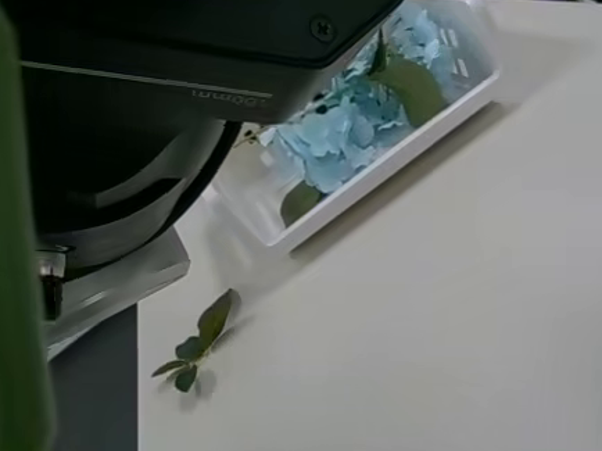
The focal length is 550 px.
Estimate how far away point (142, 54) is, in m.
0.079
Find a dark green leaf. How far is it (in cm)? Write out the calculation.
Location: (301, 199)
Edge pixels: (283, 218), (313, 188)
Apparent size = √((313 − 283)² + (218 − 188)²) = 42 px
Actual size ≈ 5.5 cm
Depth = focal length × actual size ÷ apparent size = 550 × 5.5 ÷ 42 = 72.0 cm
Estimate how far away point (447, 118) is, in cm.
60.4
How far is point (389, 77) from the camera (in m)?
0.666
